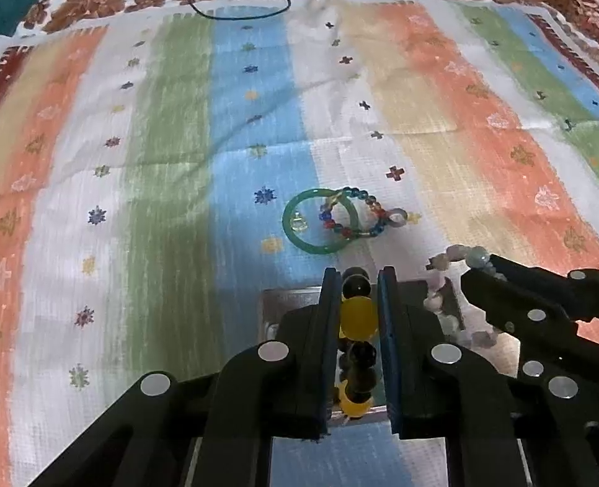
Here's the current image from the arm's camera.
For the spot at (x=230, y=218) versus the spot at (x=521, y=304), the deeper object is the spot at (x=230, y=218).
Along the camera's viewing axis, the striped cloth near (x=154, y=151) is 41.9 cm out.
Seen from the camera, the spot at (x=209, y=218) lies at a depth of 37.5 cm.
A string stretched from the striped cloth near (x=154, y=151) to the spot at (x=458, y=367) would measure 42.4 cm.
The distance from the spot at (x=208, y=66) to the spot at (x=539, y=165) is 48.7 cm.
In this image, the depth of the spot at (x=208, y=66) is roughly 50.9 cm.
Measured from the camera, the spot at (x=539, y=165) is 41.5 cm away.
The range from the camera to the spot at (x=49, y=262) is 33.6 cm.
